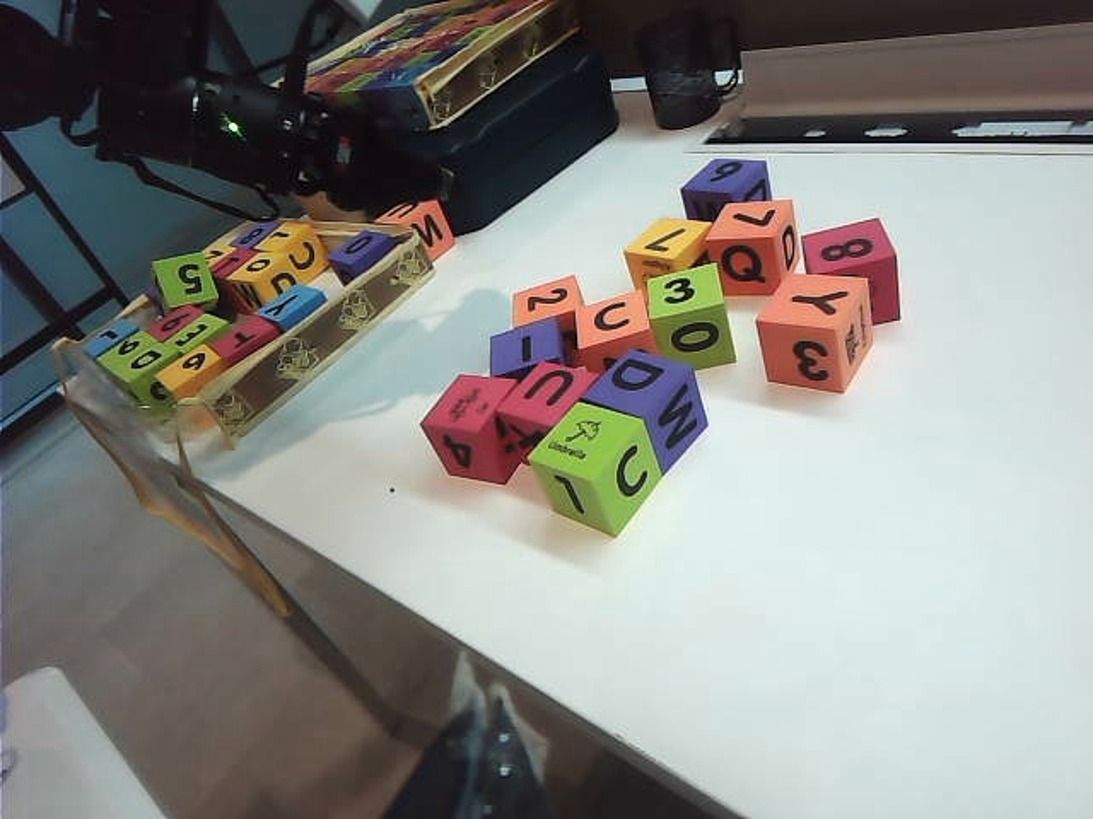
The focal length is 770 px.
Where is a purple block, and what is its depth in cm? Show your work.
Location: (654, 388)
Opposite edges: (614, 363), (695, 436)
Size in the image = √((695 − 614)² + (436 − 363)²) = 109 px
Actual size ≈ 6.8 cm
Depth = focal length × actual size ÷ size in the image = 770 × 6.8 ÷ 109 = 48.0 cm
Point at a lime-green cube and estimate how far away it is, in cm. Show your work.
Location: (689, 316)
Opposite edges: (679, 271), (698, 367)
Size in the image = √((698 − 679)² + (367 − 271)²) = 98 px
Actual size ≈ 6.8 cm
Depth = focal length × actual size ÷ size in the image = 770 × 6.8 ÷ 98 = 53.4 cm
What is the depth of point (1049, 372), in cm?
43.4
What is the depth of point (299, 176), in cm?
45.9
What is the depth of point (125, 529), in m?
1.995
